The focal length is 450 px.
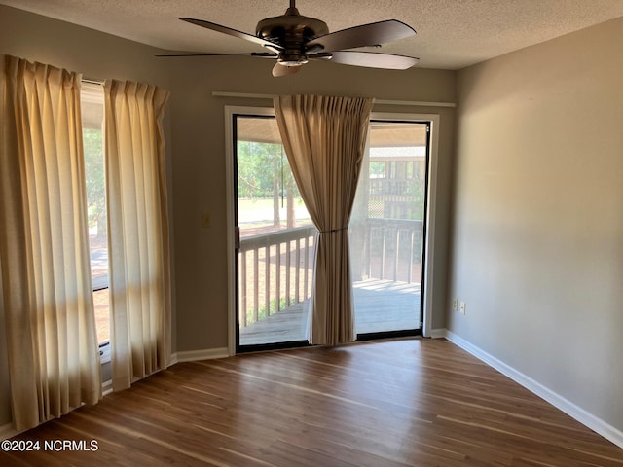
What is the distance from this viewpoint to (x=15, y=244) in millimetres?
2357

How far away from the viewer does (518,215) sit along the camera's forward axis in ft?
10.5

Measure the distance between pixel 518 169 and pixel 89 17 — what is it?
292 centimetres

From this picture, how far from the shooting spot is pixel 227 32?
1.58 meters

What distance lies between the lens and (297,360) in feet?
11.8

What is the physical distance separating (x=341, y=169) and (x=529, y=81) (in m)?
1.45

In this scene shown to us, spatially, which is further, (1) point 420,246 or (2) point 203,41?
(1) point 420,246

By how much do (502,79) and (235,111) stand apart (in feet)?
6.61

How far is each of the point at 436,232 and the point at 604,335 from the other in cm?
163

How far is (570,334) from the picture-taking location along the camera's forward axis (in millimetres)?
2807

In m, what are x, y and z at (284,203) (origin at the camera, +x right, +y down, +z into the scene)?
(-0.22, -0.24, 3.66)

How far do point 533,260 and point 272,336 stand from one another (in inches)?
84.1

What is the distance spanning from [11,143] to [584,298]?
334 cm

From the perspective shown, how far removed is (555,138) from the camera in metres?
2.86

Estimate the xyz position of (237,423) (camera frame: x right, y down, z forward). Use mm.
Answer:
(-444, 1134, 2664)

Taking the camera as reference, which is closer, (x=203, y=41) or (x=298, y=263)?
(x=203, y=41)

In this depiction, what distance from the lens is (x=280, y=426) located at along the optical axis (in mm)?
2641

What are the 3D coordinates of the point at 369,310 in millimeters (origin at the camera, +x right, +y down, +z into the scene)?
(525, 702, 4055)

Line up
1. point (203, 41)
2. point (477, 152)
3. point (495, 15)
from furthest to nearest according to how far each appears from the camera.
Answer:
point (477, 152)
point (203, 41)
point (495, 15)

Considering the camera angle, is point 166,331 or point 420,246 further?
point 420,246

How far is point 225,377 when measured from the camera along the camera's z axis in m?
3.28

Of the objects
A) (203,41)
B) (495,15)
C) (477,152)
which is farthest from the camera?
(477,152)

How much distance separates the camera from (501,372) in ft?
11.1
